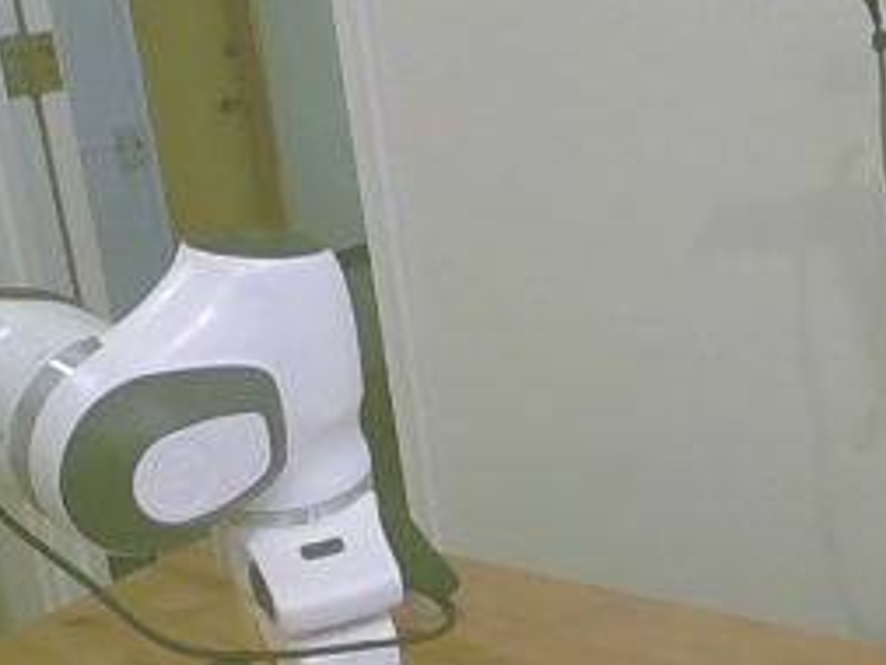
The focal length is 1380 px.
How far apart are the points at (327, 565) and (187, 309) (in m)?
0.14
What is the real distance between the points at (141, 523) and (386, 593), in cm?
12.6
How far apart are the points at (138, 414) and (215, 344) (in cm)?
5.3
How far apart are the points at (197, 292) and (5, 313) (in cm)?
11.1
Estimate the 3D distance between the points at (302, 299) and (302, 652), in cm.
16.8
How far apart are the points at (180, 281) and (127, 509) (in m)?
0.11
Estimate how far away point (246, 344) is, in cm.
63.4
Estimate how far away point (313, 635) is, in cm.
65.5
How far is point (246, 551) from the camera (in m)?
0.68
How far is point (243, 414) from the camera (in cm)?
61.8
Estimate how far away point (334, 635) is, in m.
0.66
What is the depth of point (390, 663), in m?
0.66
